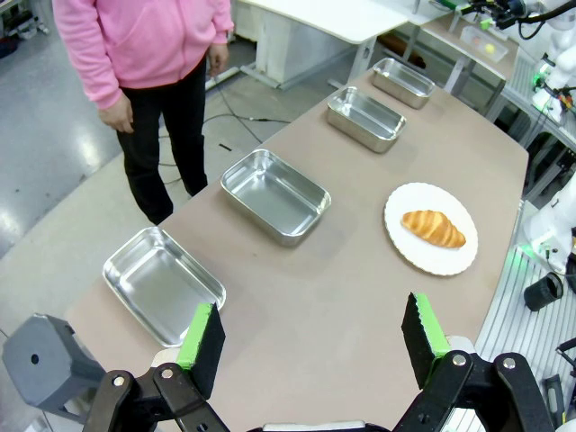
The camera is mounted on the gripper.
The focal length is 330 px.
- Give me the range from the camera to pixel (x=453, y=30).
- about 1.47 m
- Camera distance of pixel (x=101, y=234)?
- about 1.49 m
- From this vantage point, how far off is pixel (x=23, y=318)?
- about 1.18 m
